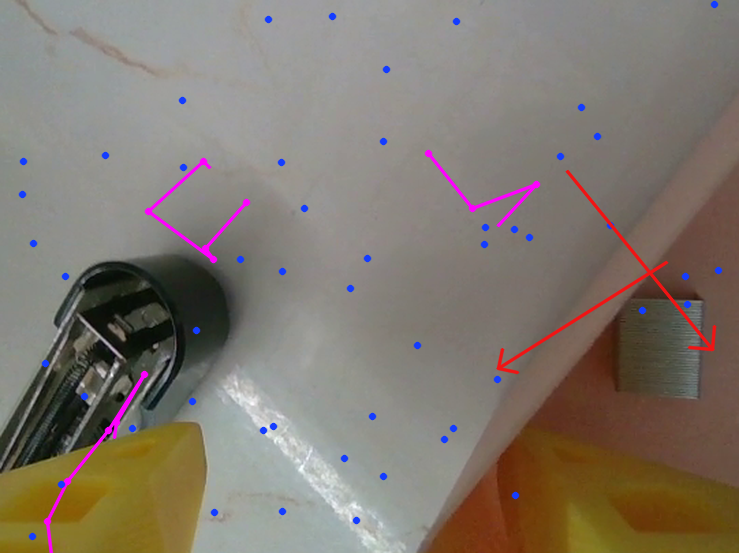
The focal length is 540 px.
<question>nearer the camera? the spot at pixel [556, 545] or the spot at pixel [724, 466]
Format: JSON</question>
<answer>{"answer": "spot at pixel [556, 545]"}</answer>
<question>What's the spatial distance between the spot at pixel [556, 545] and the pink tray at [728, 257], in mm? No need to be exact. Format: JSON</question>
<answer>{"answer_mm": 55}</answer>
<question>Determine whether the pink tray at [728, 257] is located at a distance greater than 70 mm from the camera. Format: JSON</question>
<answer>{"answer": true}</answer>
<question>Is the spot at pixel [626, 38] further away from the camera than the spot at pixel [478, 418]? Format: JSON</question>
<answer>{"answer": false}</answer>
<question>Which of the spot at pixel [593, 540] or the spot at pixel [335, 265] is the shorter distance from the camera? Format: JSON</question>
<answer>{"answer": "spot at pixel [593, 540]"}</answer>
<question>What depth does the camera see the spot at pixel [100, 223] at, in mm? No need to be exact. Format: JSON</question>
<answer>{"answer_mm": 128}</answer>
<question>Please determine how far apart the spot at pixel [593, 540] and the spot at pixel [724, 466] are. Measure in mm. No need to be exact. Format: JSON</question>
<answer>{"answer_mm": 53}</answer>
